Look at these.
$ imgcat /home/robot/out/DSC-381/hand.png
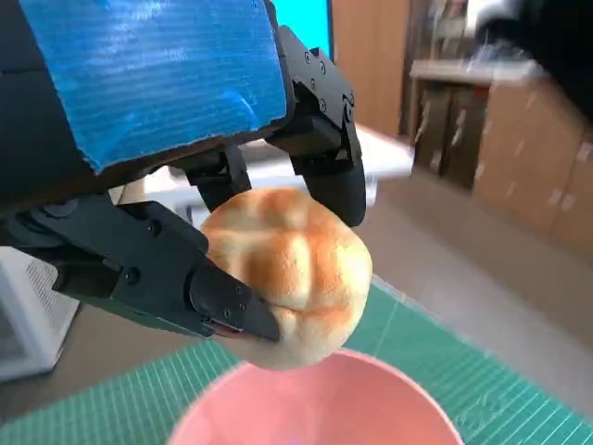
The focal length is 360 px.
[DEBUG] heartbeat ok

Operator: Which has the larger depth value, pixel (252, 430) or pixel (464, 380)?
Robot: Pixel (464, 380).
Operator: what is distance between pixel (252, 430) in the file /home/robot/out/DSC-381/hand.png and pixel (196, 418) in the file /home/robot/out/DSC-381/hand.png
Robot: 55 millimeters.
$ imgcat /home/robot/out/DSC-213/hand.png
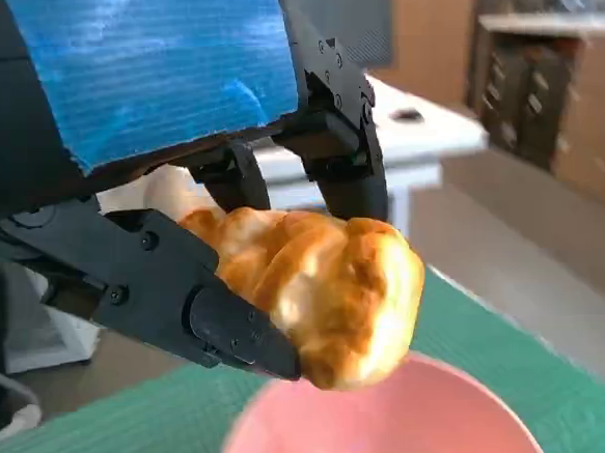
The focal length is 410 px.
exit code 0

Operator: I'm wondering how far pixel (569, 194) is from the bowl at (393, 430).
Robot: 2268 millimeters.
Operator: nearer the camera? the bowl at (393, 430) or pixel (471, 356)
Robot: The bowl at (393, 430).
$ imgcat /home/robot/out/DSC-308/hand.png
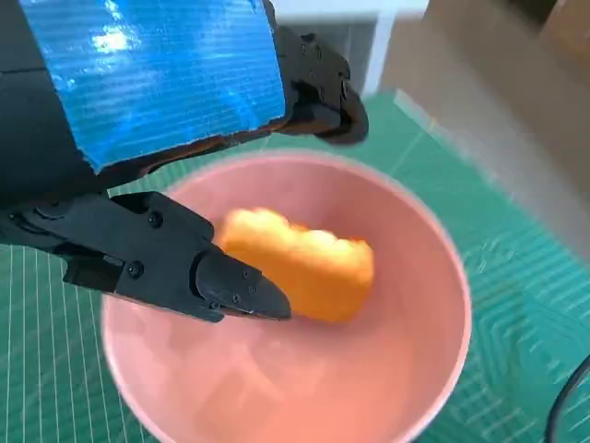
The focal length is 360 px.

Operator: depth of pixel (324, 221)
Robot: 258 millimeters.
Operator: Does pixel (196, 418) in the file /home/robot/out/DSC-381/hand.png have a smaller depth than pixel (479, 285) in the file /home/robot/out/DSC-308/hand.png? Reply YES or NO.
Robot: YES.
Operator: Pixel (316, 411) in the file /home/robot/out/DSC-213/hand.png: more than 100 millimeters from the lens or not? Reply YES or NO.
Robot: YES.
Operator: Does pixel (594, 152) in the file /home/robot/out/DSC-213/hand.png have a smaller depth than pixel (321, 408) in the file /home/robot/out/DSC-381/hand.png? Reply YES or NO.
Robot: NO.
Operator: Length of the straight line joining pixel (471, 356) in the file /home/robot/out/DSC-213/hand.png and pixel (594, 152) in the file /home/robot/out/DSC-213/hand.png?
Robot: 2063 millimeters.
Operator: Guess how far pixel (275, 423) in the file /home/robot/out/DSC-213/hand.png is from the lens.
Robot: 280 millimeters.
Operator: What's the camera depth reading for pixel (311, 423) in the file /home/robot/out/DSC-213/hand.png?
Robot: 297 millimeters.
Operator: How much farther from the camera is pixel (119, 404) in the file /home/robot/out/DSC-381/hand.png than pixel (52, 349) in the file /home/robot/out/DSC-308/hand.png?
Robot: 111 millimeters.
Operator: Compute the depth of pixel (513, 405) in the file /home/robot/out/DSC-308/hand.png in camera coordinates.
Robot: 250 millimeters.
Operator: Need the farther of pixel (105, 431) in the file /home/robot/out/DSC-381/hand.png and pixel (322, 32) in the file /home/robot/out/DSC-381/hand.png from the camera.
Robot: Pixel (322, 32) in the file /home/robot/out/DSC-381/hand.png.
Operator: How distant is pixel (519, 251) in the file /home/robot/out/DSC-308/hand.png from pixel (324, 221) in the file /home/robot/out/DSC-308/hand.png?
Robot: 206 millimeters.
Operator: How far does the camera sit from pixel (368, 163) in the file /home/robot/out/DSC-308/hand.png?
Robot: 407 millimeters.
